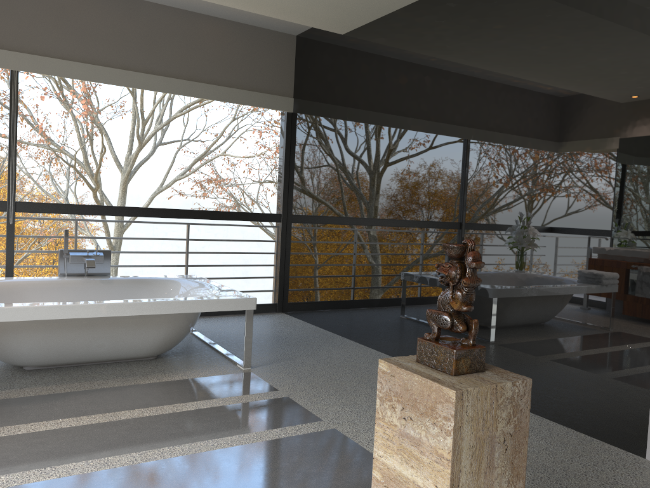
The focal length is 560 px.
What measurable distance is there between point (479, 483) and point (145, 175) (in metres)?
6.30

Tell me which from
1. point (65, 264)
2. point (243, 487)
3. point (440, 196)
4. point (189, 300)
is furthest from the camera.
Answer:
point (65, 264)

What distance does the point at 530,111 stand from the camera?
340 cm

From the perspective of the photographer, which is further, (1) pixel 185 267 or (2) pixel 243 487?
(1) pixel 185 267

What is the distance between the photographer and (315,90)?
18.6ft

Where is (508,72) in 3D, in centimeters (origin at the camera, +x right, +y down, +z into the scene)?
(116, -104, 355)

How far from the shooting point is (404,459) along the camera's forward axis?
1580 mm

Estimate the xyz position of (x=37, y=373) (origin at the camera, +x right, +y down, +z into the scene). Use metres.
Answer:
(-1.85, 0.87, 3.62)

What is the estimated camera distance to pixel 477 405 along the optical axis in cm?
145

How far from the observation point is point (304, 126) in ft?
19.2

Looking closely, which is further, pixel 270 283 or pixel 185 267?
pixel 185 267

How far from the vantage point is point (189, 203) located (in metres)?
7.34

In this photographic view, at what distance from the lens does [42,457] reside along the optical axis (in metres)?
2.45

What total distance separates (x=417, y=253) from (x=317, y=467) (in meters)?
2.12

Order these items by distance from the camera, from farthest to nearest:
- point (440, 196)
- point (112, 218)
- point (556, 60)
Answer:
point (112, 218) > point (440, 196) > point (556, 60)

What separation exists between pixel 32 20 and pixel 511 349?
4.62 m

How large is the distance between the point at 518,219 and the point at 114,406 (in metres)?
2.59

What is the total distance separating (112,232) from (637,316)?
5706 mm

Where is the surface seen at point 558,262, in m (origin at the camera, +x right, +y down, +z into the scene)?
(1.33, 0.14, 3.21)

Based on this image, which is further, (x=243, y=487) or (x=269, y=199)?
(x=269, y=199)

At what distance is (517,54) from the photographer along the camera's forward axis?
11.5ft

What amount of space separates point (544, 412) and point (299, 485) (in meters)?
1.68

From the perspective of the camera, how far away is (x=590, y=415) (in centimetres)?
302
